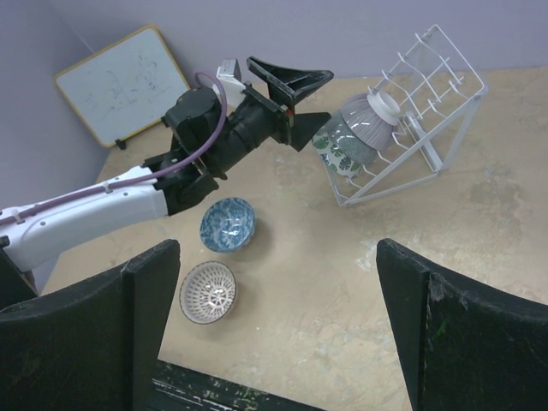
Tell me the distance between the surface at [106, 222] and the surface at [312, 20]. Report lengths in metres. Leave out the unit.
0.588
does the surface at [106, 222] sit closer to the lens than the surface at [51, 142] does
Yes
the camera and the surface at [15, 142] more than 0.55 meters apart?
Yes
For this photo, is the surface at [260, 288] or the surface at [218, 73] closer to the camera?
surface at [218, 73]
Compute the depth of the surface at [312, 20] in camera coordinates. Report lengths in metres. Leave out the unit.
0.711
